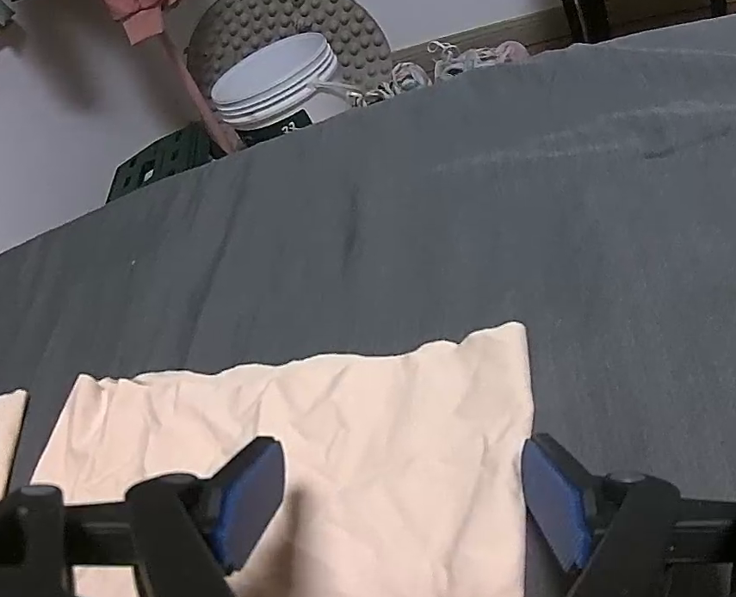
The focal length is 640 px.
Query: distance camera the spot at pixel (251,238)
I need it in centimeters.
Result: 29 centimeters
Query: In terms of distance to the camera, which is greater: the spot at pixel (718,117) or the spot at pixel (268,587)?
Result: the spot at pixel (718,117)
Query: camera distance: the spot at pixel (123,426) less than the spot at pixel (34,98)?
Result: yes
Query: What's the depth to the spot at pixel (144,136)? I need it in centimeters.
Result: 147 centimeters
